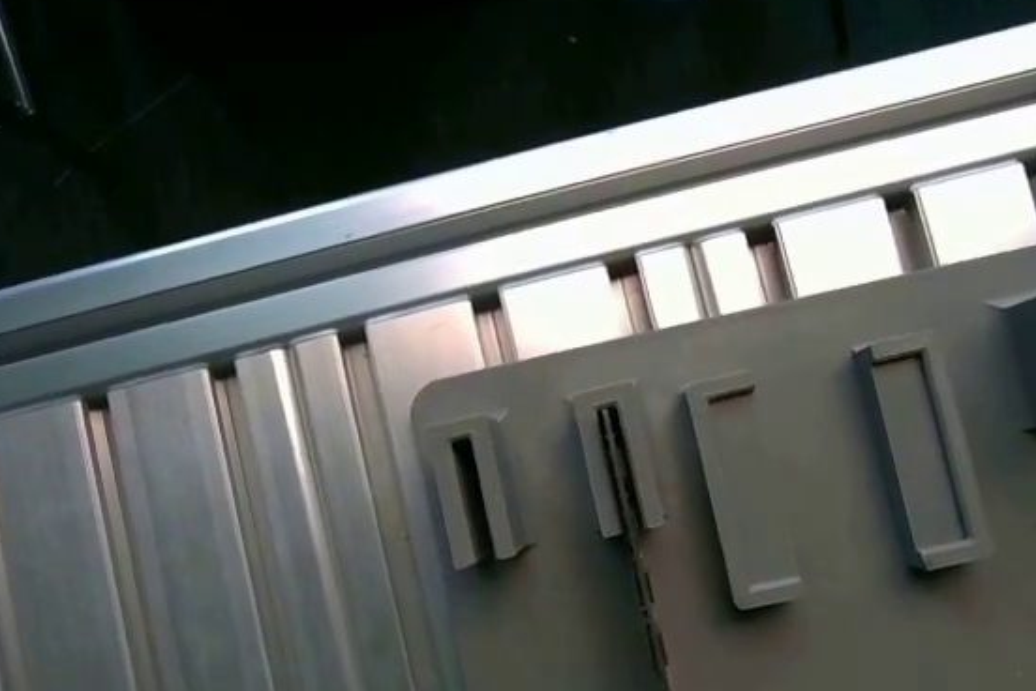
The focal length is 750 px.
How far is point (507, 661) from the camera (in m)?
0.198
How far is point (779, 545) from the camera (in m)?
0.186
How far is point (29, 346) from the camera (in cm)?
21.5
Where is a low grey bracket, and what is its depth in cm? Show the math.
Pixel: (914, 408)
Edges: (895, 339), (953, 566)
Size in pixels = sqrt((953 - 895)^2 + (566 - 339)^2) = 234 px
Real size ≈ 5.8 cm
Distance = focal length * real size / size in pixels = 750 * 5.8 / 234 = 18.6 cm
